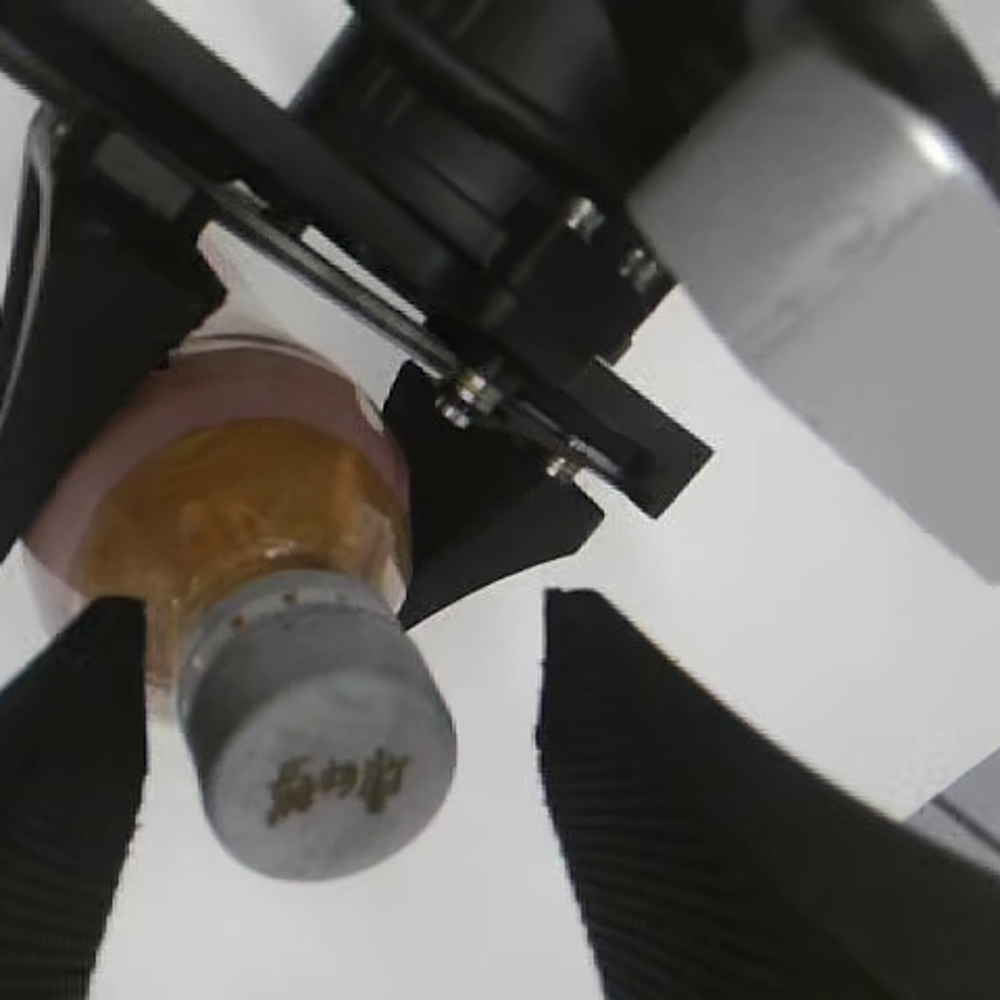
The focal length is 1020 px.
The estimated width of the cap is 2.8 centimeters.
Checking the cap against the bottle, the farther from the camera turns out to be the bottle.
